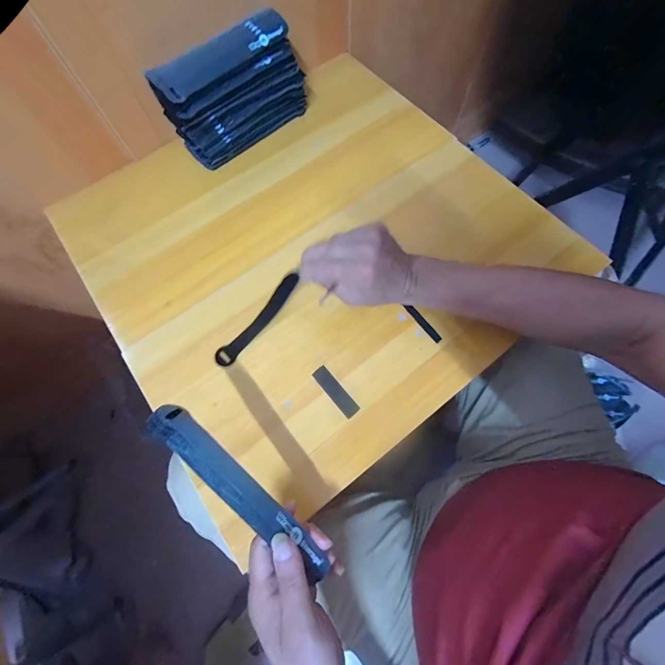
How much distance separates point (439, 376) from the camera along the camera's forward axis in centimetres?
40.5

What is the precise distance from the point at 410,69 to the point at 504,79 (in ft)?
0.980

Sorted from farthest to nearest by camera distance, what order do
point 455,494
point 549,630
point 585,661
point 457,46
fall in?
point 457,46 → point 455,494 → point 549,630 → point 585,661

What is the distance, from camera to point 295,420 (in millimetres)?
387

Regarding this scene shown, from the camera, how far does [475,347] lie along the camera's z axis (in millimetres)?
411

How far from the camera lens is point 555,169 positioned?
3.878 ft

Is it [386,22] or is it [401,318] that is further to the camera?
[386,22]

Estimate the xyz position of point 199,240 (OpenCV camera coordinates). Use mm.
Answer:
(-207, -143, 508)

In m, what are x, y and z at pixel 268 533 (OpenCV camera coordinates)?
(-0.053, 0.167, 0.270)

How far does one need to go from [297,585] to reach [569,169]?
1467mm

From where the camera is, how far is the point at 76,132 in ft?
1.598

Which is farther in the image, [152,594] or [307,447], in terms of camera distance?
[152,594]

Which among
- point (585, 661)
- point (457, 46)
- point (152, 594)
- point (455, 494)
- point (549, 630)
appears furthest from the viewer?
point (457, 46)

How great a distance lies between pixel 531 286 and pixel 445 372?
13.5 centimetres

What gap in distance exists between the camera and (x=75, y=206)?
501mm

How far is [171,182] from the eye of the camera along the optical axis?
54.7 cm

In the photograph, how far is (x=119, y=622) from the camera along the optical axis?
0.673m

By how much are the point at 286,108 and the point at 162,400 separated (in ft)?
1.566

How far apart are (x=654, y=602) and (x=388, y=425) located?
0.234m

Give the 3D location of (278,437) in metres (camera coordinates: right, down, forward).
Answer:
(-0.064, 0.123, 0.382)

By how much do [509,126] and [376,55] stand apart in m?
0.510

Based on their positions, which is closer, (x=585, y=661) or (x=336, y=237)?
(x=585, y=661)

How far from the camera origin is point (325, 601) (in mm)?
359
